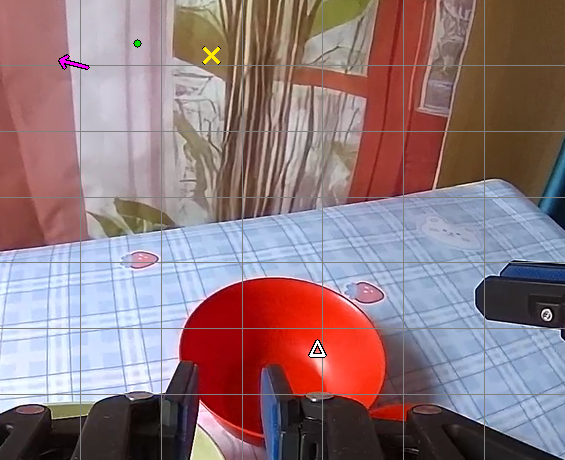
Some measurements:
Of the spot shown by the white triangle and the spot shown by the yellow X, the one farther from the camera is the spot shown by the yellow X.
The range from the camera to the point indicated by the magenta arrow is 14.6 inches.
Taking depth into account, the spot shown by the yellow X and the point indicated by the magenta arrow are 5.1 inches apart.
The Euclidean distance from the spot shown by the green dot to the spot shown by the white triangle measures 11.0 inches.
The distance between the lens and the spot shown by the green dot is 15.1 inches.
